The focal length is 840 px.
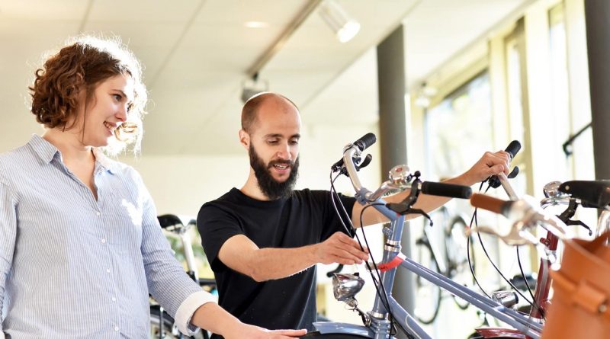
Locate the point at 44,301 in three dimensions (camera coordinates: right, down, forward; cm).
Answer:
(-55, 28, 178)

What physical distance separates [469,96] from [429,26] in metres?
1.94

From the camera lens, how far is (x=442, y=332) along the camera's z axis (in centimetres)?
804

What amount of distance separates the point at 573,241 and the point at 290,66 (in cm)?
536

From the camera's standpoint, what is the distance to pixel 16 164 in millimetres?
1833

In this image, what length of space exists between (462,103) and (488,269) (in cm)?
151

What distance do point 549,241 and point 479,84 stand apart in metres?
5.17

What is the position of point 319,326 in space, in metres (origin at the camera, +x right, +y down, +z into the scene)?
(0.03, 0.38, 2.03)

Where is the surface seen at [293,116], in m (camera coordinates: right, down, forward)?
(-0.03, -0.15, 2.41)

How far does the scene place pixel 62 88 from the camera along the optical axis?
193 cm

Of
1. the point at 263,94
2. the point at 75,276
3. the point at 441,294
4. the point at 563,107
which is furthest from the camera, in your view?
the point at 441,294

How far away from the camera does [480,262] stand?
7125 mm

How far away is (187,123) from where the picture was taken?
7.99 m

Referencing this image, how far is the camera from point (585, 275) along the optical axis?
953 mm

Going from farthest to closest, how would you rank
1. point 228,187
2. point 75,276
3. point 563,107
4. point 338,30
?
point 228,187
point 563,107
point 338,30
point 75,276

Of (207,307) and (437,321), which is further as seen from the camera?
(437,321)

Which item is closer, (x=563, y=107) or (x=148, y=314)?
(x=148, y=314)

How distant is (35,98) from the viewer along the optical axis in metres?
1.98

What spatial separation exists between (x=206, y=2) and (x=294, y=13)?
1.84ft

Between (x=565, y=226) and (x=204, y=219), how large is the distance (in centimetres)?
128

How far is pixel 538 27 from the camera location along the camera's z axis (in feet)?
19.4

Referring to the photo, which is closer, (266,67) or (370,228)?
(266,67)

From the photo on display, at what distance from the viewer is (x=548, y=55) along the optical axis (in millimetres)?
5938
